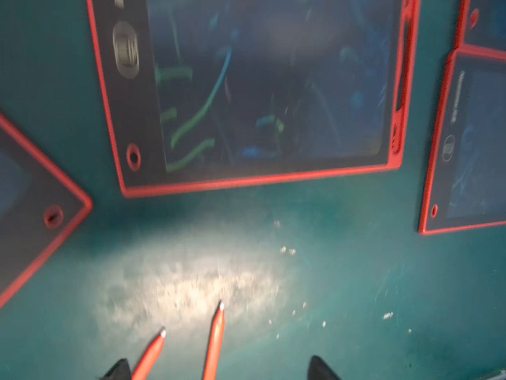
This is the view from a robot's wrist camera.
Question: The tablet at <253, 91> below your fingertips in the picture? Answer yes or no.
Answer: No.

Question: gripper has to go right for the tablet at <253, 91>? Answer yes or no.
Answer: yes

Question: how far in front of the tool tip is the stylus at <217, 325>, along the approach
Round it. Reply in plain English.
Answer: Moving straight along its axis, the tool tip reaches the level of the stylus at <217, 325> after 7 centimetres.

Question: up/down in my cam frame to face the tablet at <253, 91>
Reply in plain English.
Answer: To face the tablet at <253, 91> head-on, the arm should shift in its camera frame up.

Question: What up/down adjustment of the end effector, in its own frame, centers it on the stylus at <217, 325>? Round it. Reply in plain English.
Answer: For the arm to point straight at the stylus at <217, 325>, its up/down shift in gripper coordinates is 6 centimetres down.

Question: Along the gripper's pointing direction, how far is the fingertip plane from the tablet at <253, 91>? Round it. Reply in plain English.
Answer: Projected onto the approach axis, the distance from the fingertips to the tablet at <253, 91> comes to 11 centimetres.

